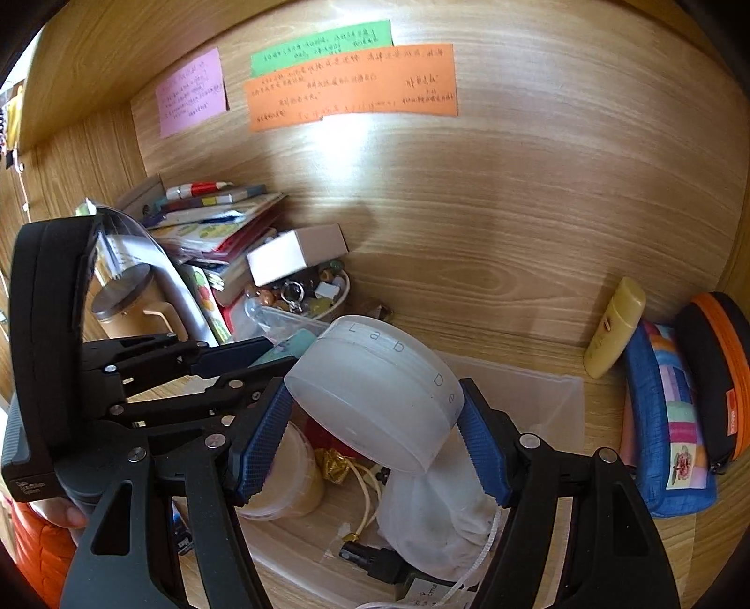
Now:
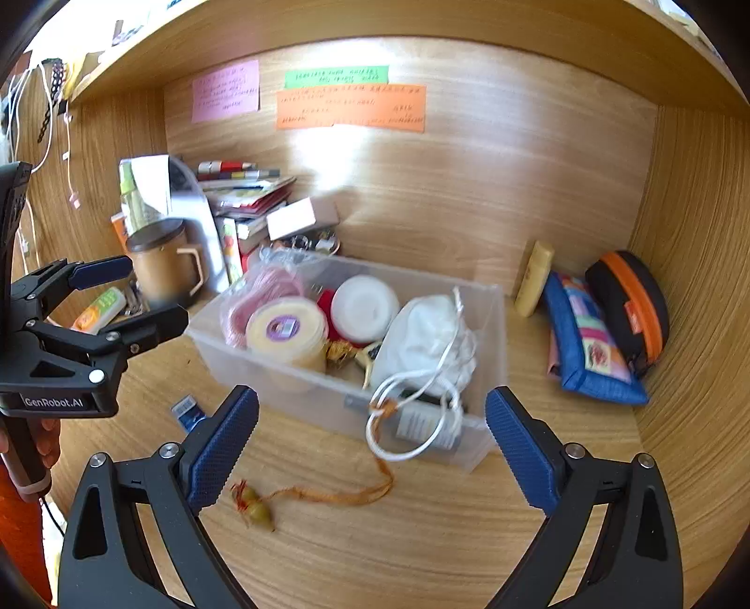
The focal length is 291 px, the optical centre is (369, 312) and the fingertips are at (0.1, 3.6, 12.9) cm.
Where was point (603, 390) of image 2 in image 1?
[676, 508]
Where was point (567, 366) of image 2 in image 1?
[646, 487]
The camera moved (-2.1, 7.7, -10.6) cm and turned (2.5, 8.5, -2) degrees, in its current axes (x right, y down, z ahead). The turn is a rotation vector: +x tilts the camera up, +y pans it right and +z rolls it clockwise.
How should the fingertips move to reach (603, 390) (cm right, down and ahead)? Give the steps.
In image 1: (676, 508)
Lens distortion: too large to triangulate
Estimated depth ≈ 20.3 cm
Right of the camera ≈ 22.3 cm
Down from the camera ≈ 7.5 cm
Offset = (right, down, depth) - fingertips = (22.3, 7.5, 20.3) - (0.1, 3.6, 12.9) = (22.2, 3.9, 7.4) cm
Between the fingers? no
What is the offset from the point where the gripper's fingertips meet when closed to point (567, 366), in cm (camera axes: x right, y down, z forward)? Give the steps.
In image 1: (646, 487)
Lens distortion: too large to triangulate
Estimated depth ≈ 22.4 cm
Right of the camera ≈ 18.6 cm
Down from the camera ≈ 5.1 cm
Offset = (right, down, depth) - fingertips = (18.6, 5.1, 22.4) - (0.1, 3.6, 12.9) = (18.5, 1.5, 9.5) cm
Between the fingers? no
